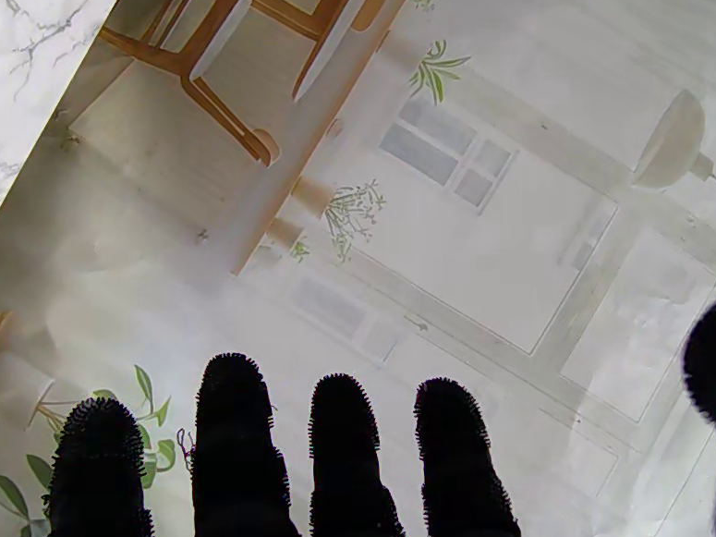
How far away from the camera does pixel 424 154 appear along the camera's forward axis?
2.087 feet

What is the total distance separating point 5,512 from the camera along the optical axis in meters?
0.57

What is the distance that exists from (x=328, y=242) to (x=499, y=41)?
335 mm

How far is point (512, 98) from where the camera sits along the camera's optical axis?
2.107 ft

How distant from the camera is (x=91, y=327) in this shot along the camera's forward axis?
564 millimetres

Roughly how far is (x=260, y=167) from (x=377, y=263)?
0.19 metres

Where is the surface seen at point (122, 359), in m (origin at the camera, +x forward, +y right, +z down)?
(0.570, -0.265, 0.103)

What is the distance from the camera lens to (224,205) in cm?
64.3

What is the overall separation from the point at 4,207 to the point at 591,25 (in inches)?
28.90

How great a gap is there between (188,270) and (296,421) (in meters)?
0.23

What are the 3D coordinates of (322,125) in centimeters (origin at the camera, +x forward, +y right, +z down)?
(64.8, -4.4, -17.9)

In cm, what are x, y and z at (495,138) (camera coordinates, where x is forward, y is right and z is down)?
(63.7, 17.2, -16.2)

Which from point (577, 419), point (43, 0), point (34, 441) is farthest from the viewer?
point (577, 419)

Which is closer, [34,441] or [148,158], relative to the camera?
[34,441]

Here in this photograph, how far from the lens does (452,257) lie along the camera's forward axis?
626mm

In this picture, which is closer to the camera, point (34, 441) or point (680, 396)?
point (34, 441)

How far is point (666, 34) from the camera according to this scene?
0.67m

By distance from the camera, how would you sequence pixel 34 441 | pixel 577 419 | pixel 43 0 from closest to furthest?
pixel 43 0, pixel 34 441, pixel 577 419

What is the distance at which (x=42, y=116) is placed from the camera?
1.373 feet

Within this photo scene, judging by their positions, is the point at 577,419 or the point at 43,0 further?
the point at 577,419

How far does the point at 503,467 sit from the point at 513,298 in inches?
8.19

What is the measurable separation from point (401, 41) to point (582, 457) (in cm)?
56.8

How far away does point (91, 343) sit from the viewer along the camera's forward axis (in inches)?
22.07
